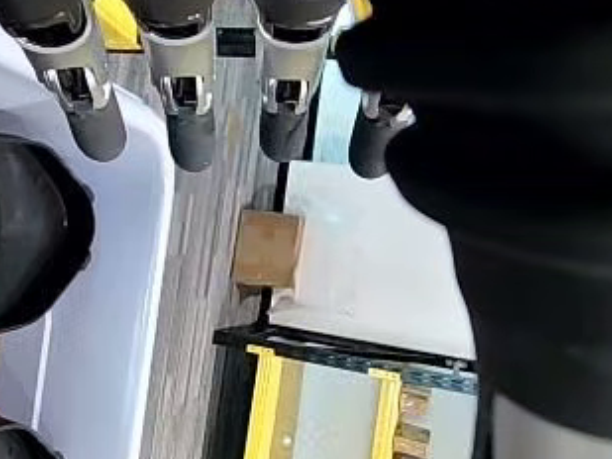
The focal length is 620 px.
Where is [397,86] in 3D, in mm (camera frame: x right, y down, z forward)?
(9, -14, 67)

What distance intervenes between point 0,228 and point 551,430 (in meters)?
0.386

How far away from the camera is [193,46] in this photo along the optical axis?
146 millimetres

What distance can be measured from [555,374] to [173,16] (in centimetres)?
9.5

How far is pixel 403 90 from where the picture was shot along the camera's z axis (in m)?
0.066

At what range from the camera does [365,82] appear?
0.071 metres

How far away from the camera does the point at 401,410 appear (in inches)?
55.75

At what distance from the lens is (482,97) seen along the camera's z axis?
0.058 m

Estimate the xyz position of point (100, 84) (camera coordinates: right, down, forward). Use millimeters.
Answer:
(-51, -36, 153)

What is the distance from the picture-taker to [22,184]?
38.8 cm

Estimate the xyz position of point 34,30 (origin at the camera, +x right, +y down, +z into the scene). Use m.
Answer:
(-0.052, -0.038, 0.118)

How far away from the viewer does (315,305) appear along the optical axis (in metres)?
1.593

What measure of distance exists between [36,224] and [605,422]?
0.403 metres

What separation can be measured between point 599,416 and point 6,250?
1.292ft

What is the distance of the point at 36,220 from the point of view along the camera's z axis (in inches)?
15.81

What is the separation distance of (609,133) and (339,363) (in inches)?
55.96

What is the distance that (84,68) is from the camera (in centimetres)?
14.1
